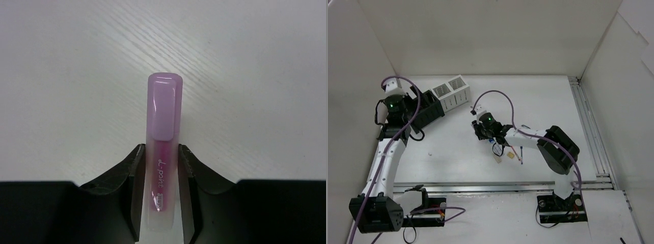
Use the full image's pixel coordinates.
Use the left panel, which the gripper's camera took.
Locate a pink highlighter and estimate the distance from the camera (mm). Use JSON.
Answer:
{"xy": [163, 112], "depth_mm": 126}

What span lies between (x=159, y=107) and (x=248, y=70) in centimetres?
11.2

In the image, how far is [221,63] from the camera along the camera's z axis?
0.627ft

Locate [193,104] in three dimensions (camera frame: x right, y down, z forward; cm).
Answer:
(3.1, -1.6, 19.1)

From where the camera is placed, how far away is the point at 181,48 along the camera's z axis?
0.20 metres

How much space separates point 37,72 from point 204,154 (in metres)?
0.19

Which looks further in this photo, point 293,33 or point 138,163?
point 293,33

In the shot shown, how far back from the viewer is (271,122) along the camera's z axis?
0.18 m

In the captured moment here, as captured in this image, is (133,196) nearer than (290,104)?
Yes

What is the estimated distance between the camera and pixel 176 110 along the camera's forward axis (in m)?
0.13

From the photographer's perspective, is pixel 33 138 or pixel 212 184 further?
pixel 33 138

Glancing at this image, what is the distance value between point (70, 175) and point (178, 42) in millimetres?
169

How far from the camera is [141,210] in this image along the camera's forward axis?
0.387 ft

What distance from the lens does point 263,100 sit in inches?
7.34

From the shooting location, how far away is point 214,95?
0.624 ft

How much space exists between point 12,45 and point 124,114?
0.14m

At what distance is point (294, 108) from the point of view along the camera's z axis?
184mm

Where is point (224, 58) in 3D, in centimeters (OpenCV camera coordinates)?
(6.0, -6.0, 19.1)
